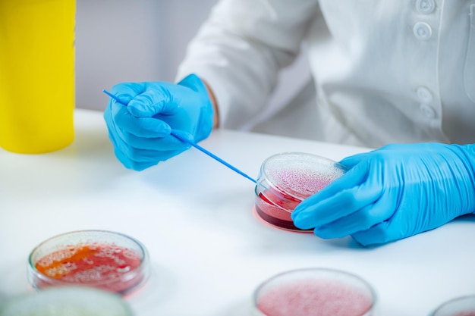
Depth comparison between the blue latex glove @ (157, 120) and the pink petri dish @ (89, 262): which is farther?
The blue latex glove
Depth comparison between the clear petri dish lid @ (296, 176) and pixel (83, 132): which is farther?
Pixel (83, 132)
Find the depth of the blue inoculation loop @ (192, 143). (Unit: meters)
0.879 meters
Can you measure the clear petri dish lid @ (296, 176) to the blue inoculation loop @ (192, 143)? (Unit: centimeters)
10.8 centimeters
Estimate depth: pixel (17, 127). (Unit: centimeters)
93.9 centimeters
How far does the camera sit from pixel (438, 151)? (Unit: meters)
0.848 meters
